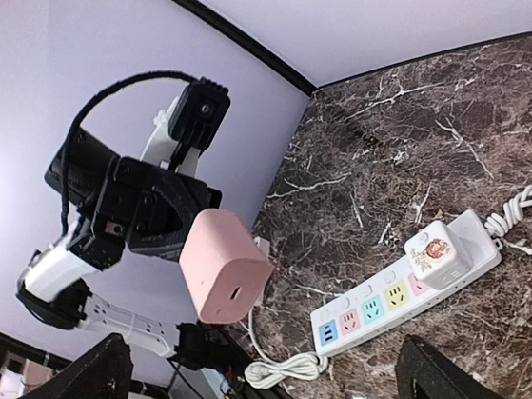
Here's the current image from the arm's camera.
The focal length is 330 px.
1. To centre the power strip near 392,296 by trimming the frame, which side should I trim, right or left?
Left.
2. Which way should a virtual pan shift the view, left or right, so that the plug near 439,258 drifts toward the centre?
Right.
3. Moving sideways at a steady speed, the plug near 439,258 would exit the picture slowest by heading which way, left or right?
Left.
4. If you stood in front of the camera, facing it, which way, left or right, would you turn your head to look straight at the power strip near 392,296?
Left.
